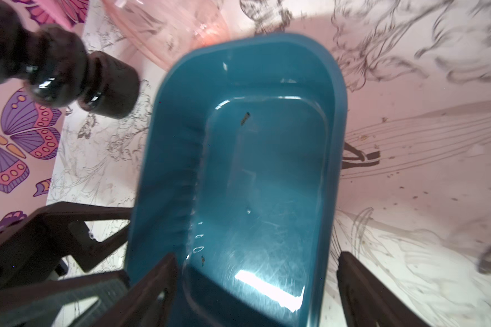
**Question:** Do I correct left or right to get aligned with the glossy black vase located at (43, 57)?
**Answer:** left

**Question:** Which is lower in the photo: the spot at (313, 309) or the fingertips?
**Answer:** the spot at (313, 309)

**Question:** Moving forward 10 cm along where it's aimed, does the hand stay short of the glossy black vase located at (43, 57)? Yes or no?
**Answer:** yes

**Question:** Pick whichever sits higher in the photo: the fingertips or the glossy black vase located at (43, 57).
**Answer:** the glossy black vase located at (43, 57)

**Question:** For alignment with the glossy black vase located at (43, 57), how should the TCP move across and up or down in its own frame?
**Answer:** left 25.7 cm / up 8.7 cm

